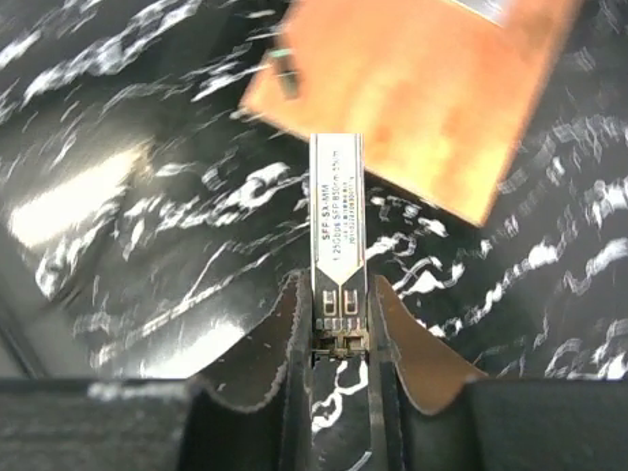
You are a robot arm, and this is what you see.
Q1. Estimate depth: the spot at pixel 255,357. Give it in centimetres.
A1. 8.9 centimetres

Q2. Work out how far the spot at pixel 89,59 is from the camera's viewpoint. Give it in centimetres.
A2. 43.5 centimetres

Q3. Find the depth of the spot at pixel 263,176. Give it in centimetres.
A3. 44.1 centimetres

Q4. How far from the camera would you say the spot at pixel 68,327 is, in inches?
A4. 16.5 inches

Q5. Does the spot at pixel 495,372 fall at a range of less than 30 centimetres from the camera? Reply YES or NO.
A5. NO

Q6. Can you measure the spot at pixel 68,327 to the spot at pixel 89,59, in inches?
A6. 8.4 inches

